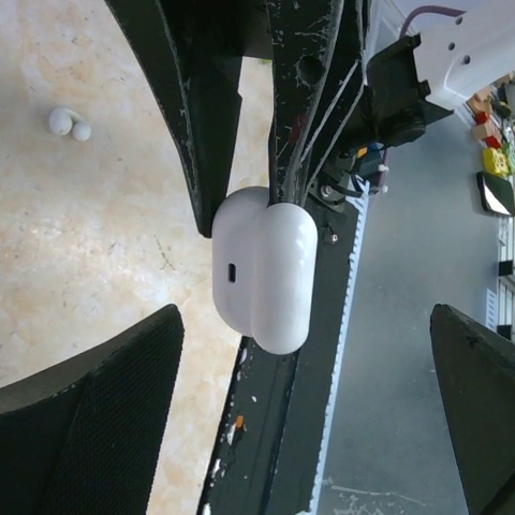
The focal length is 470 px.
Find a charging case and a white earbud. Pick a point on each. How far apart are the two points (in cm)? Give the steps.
Charging case: at (263, 235), depth ≈ 17.2 cm
White earbud: at (67, 122), depth ≈ 32.2 cm
Difference across the image ≈ 17.4 cm
Depth difference = 32.2 - 17.2 = 15.0 cm
Total distance = √(difference across the image² + depth difference²) = √(17.4² + 15.0²) = 23.0 cm
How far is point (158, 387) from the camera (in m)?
0.123
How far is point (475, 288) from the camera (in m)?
0.764
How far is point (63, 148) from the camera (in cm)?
32.9
